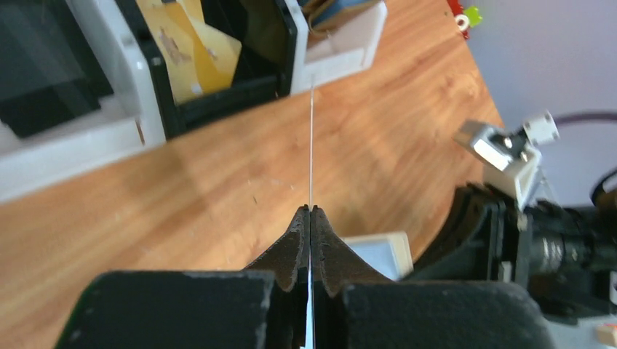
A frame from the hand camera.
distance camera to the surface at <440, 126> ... 471 millimeters
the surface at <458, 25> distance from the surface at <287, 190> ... 446 millimeters
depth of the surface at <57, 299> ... 213 millimeters
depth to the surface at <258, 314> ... 32 millimeters
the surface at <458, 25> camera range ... 536 millimeters
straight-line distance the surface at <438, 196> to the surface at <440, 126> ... 107 millimeters
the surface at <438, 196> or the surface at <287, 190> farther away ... the surface at <438, 196>
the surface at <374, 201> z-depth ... 380 millimeters
